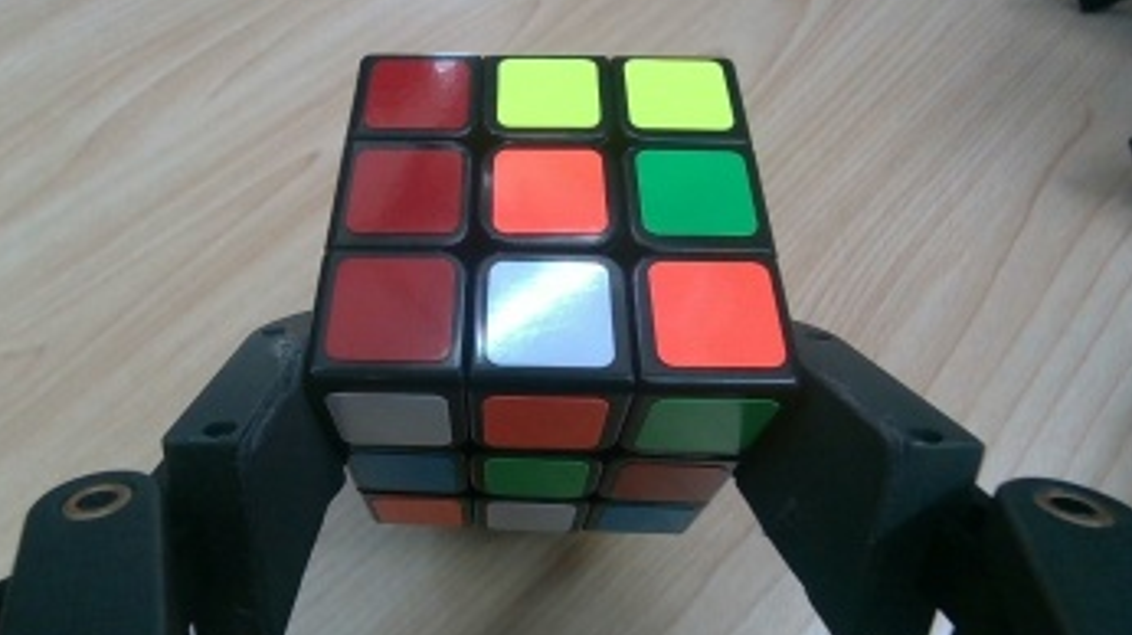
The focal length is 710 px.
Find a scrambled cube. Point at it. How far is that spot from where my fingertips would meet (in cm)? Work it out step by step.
Where the fingertips would meet: pixel (531, 388), depth ≈ 11.4 cm
Scrambled cube: pixel (551, 364), depth ≈ 8.0 cm
Ahead = object depth - fingertip depth = 8.0 - 11.4 = -3.4 cm
Right of the fingertips ≈ -0.1 cm
Down from the fingertips ≈ -0.5 cm
Total distance = √(ahead² + right² + down²) = √((-3.4)² + (-0.1)² + (-0.5)²) = 3.4 cm
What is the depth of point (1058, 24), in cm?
22.3
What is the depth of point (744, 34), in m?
0.23
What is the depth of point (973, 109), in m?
0.21
